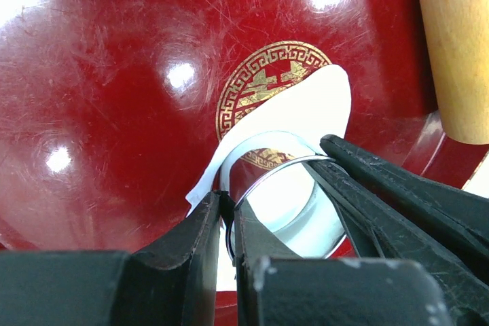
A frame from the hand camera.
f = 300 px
Which way is the brown wooden rolling pin from the gripper, left or right? Reply in plain English. Answer: Right, no doubt.
how far left or right do the fingers have to go to be in line with the red plate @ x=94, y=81
I need it in m. Reply in plain English. Answer: Approximately 0.051m to the left.
Forward gap along the approach axis between gripper tips and the brown wooden rolling pin? I need it in m. Reply in plain English. Answer: Roughly 0.047m.
how far till the fingertips are even with the red plate
I need it in m. Reply in plain English. Answer: 0.016m ahead.
